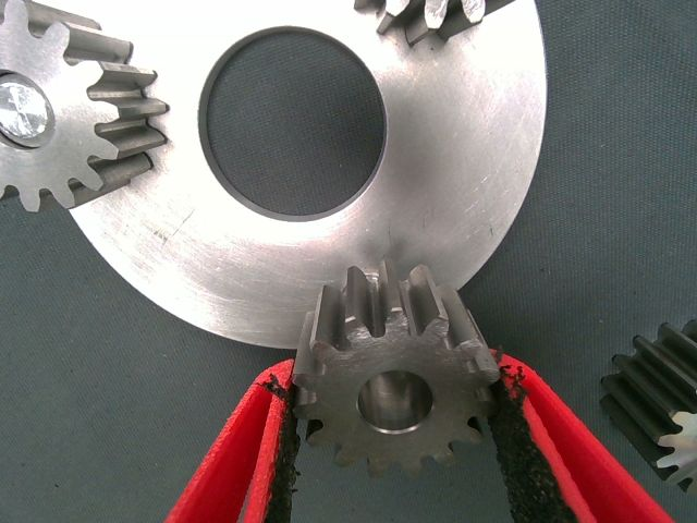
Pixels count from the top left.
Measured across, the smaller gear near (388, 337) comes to 1.5 inches.
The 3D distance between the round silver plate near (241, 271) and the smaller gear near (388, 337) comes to 2.6 inches.
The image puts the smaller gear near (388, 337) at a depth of 3.0 inches.
